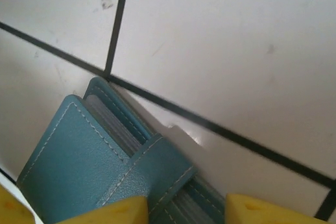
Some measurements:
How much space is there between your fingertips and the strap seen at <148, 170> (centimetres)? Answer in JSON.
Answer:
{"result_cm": 1.9}
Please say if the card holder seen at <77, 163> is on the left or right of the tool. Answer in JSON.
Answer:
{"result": "left"}
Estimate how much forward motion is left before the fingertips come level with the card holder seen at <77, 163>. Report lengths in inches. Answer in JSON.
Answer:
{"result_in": 0.8}
